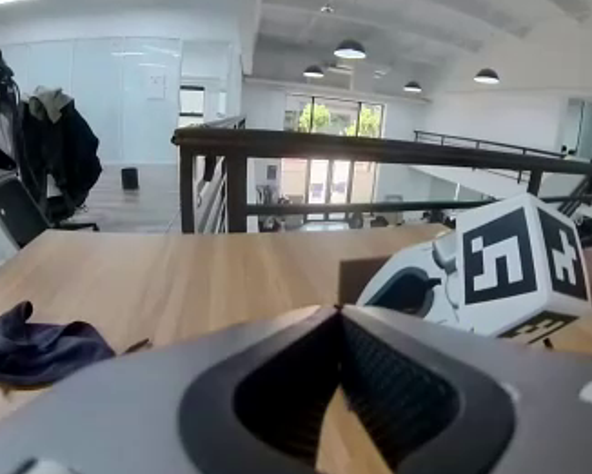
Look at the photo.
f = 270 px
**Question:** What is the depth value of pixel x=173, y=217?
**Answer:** Approximately 268.6 cm.

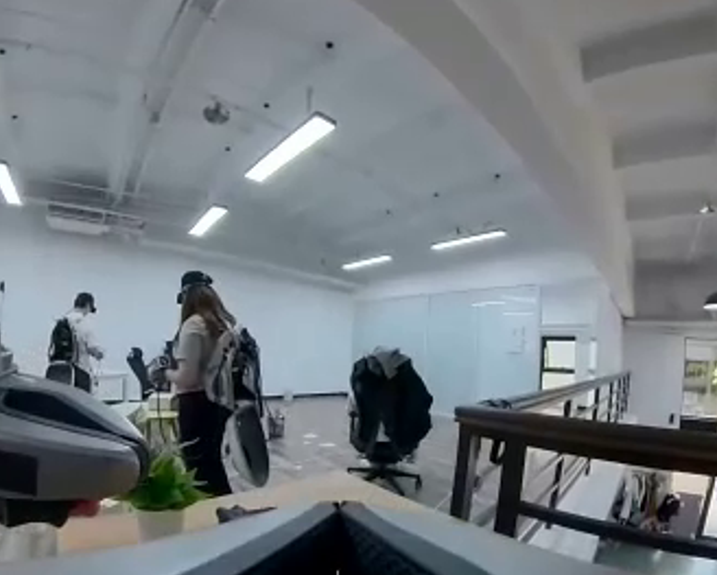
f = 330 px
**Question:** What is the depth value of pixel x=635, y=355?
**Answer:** Approximately 443.3 cm.

